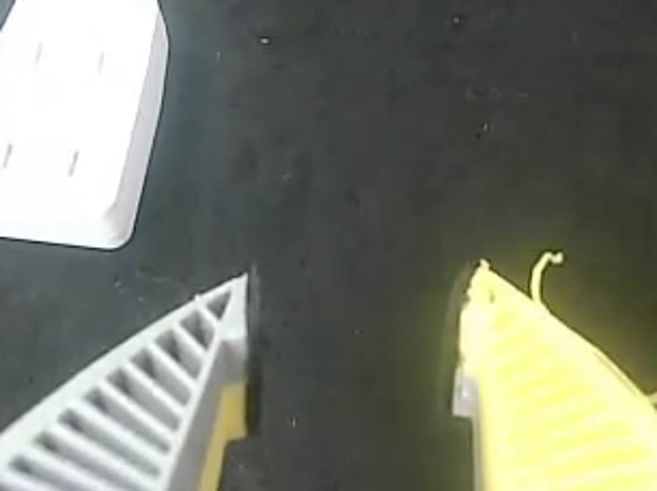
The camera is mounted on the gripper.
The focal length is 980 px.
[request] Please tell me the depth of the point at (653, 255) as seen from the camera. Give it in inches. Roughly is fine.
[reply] 8 in
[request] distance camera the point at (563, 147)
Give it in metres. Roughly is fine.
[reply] 0.20 m
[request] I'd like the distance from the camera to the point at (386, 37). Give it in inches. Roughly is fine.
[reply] 8 in
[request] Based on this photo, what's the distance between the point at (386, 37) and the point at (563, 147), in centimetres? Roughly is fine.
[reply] 4 cm
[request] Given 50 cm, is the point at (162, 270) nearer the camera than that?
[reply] Yes
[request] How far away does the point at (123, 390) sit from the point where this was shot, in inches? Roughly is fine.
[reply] 4 in
